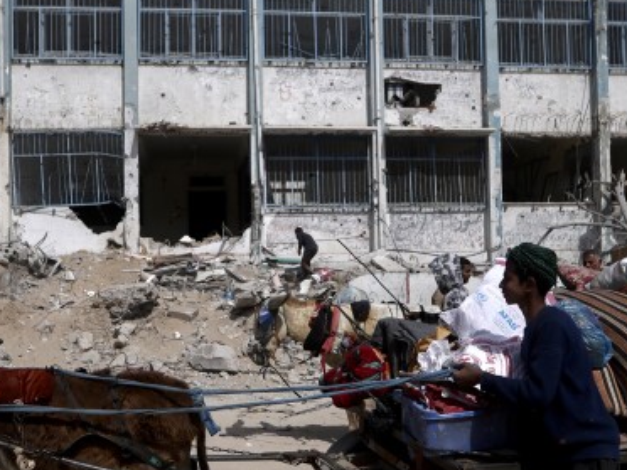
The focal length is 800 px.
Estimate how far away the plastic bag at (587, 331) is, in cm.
407.8
